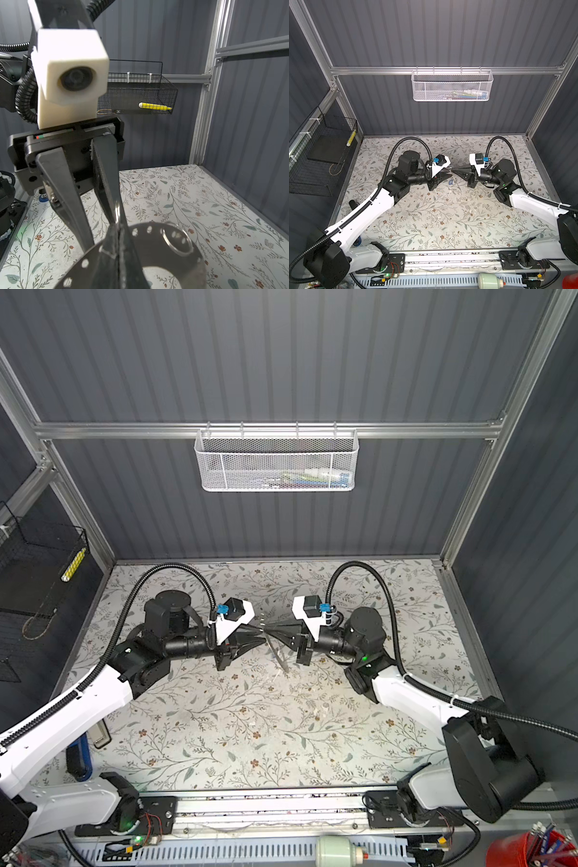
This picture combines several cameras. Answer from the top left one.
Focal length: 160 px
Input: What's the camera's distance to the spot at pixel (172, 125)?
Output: 0.78 m
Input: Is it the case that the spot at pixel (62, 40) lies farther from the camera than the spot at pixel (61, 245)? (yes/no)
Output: no
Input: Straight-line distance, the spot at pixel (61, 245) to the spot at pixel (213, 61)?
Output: 0.82 m
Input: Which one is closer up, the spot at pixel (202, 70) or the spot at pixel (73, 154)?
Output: the spot at pixel (73, 154)
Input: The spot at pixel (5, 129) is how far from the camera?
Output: 0.57 m
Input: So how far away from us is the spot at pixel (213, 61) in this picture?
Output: 0.72 m
